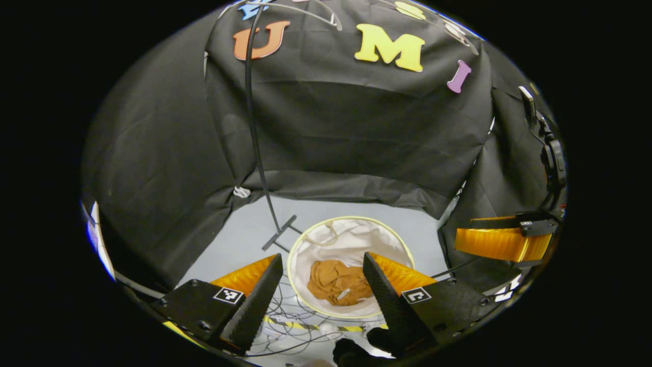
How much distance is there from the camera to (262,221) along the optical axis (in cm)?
95.7

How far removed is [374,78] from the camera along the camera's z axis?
0.535m

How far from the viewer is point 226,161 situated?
818mm

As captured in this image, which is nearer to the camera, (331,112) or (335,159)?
(331,112)

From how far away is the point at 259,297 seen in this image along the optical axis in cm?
7.7

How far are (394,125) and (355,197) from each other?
1.797ft

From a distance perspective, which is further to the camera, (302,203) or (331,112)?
(302,203)

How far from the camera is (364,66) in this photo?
0.496 m

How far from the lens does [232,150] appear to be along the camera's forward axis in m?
0.779

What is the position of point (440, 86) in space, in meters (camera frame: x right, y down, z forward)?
(0.535, -0.550, 0.501)

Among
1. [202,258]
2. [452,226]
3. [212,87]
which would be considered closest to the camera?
[212,87]

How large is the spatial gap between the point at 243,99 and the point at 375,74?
24.90 inches

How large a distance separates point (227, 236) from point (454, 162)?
150.7 cm

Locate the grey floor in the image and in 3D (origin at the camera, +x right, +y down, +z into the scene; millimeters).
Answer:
[239, 239], at (-550, 366, 852)

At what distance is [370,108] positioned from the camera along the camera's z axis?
64.2 cm

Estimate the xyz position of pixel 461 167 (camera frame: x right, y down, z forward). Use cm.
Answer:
(82.2, -13.9, 76.8)

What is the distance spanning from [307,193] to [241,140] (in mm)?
555

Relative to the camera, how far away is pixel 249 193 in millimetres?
1048
